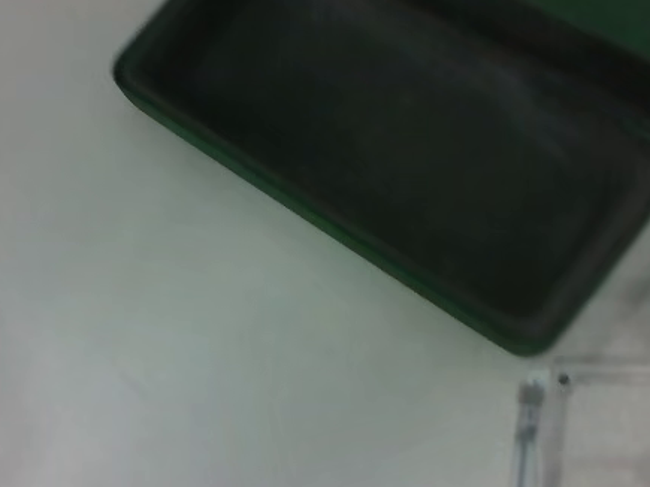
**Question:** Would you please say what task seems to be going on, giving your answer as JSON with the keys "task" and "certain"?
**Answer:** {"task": "unclear; possibly putting something into an open container or taking something out", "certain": false}

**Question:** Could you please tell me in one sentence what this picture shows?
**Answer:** The picture shows an empty-looking dark tray or open case with a green edge on a pale surface, with part of a clear plastic object at the lower right.

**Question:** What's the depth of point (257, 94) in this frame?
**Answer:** 28 cm.

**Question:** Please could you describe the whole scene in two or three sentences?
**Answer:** A dark, shallow, open container with rounded corners and a green outer edge lies at an angle on a plain, pale surface. A clear, plastic-looking object is partly in view at the lower right, and a patch of green shows at the top right. The image is rather blurry, and no gripper fingers can be made out.

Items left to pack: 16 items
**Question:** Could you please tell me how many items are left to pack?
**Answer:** There are 16 items left to pack.

